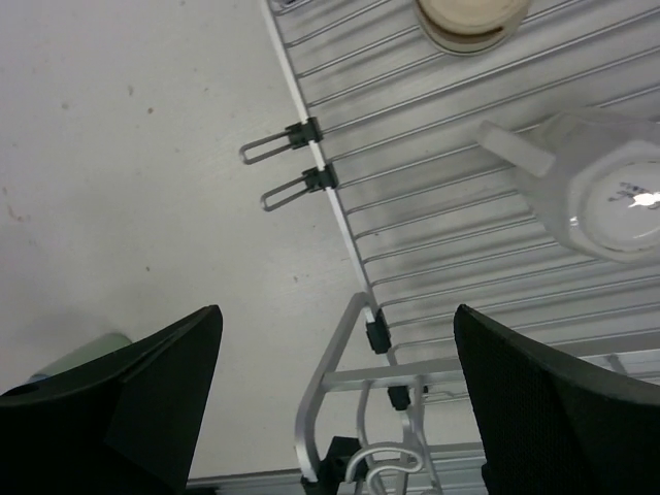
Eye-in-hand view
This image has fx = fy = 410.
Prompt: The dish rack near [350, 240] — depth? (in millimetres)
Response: Maybe 341 mm.

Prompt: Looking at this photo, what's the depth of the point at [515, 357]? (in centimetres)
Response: It's about 9.6 cm away.

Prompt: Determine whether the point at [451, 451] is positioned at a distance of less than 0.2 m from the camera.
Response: No

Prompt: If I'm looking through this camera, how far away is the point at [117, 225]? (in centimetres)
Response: The camera is 48.7 cm from the point at [117, 225].

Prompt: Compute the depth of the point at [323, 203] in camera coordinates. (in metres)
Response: Roughly 0.409 m.

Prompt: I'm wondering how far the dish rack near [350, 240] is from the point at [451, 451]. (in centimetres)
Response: ~31.5 cm

